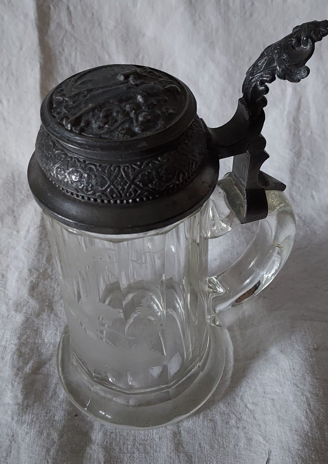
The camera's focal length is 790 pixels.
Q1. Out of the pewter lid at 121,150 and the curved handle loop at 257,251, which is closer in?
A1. the pewter lid

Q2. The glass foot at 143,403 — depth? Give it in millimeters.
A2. approximately 430 mm

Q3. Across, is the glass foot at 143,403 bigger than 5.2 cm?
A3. yes

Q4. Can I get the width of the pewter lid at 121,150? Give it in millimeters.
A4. approximately 78 mm

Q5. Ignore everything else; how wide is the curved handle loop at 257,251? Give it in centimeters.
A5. approximately 4 cm

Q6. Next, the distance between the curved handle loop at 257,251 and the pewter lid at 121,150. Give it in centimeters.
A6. approximately 12 cm

